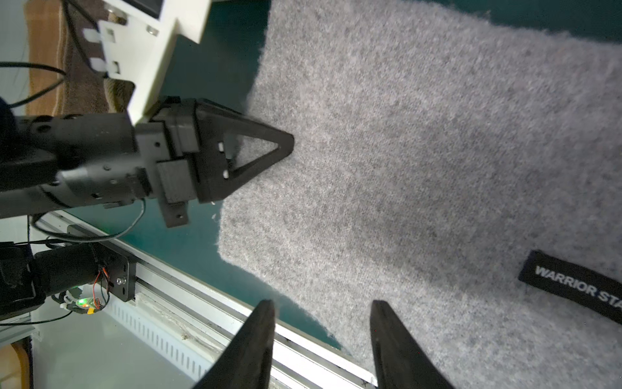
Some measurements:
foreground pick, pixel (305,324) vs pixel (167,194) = pixel (167,194)
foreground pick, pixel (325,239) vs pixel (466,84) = pixel (466,84)
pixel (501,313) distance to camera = 5.7 inches
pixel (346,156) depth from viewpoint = 7.0 inches
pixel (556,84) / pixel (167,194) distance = 10.1 inches
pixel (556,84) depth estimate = 5.1 inches
